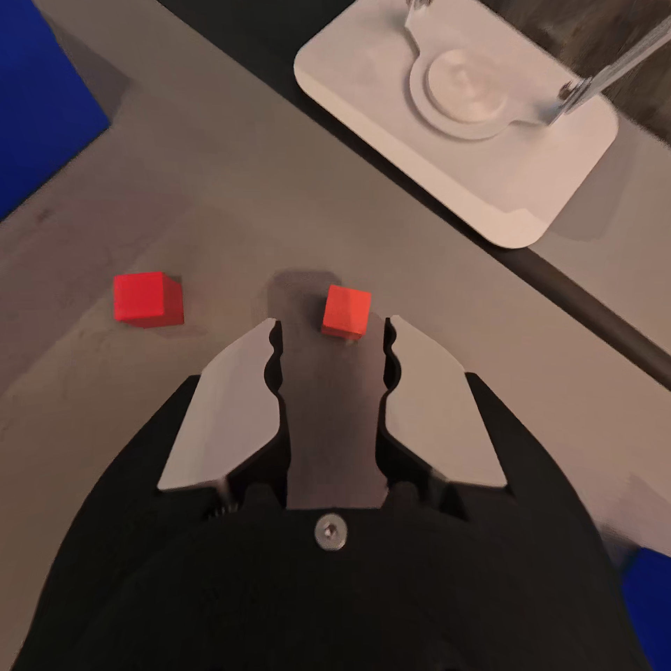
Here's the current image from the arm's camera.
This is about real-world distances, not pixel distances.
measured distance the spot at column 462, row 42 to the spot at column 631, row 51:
0.12 m
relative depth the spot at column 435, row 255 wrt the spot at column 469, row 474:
0.13 m
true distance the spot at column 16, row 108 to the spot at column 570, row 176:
0.35 m
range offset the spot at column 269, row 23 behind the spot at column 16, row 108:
0.07 m
